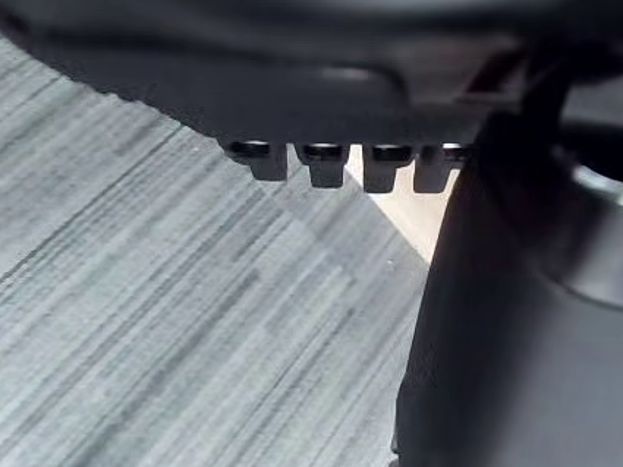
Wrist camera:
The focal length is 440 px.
nearest to cam (the point at (210, 199)|the point at (28, 321)): point at (28, 321)
the point at (154, 293) depth value (cm): 54.5
farther object (the point at (188, 416) | the point at (367, 136)): point at (188, 416)
depth reading for the point at (453, 82) (cm): 5.0
est. distance the point at (210, 199) to the point at (260, 369) (cm): 23.2
the point at (260, 369) camera depth (cm): 58.2
